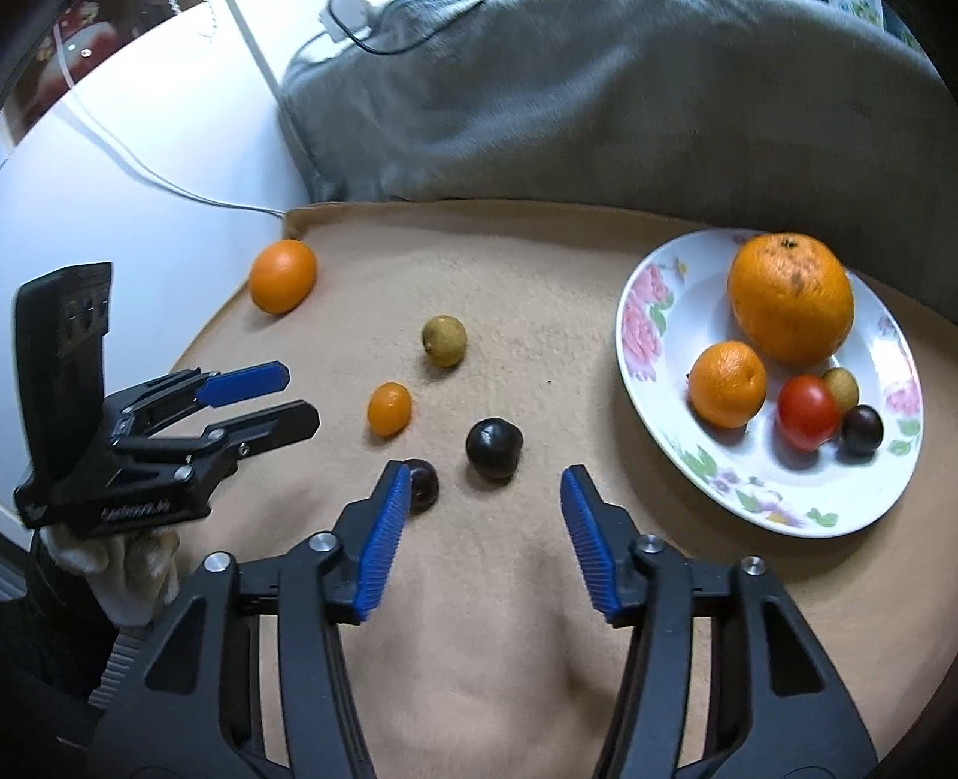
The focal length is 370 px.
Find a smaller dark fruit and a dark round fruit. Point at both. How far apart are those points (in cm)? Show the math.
Smaller dark fruit: at (424, 477), depth: about 16.0 cm
Dark round fruit: at (494, 442), depth: about 15.5 cm
Gap in the image plane: about 3.6 cm
Depth gap = 16.0 - 15.5 = 0.5 cm
Total distance = sqrt(gap in the image plane^2 + depth gap^2) = sqrt(3.6^2 + 0.5^2) = 3.6 cm
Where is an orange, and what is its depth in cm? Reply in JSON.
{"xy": [726, 377], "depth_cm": 12.4}
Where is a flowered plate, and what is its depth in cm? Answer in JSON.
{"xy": [673, 307], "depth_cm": 17.1}
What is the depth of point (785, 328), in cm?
11.9
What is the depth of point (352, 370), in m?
0.24
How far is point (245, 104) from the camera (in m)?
0.28
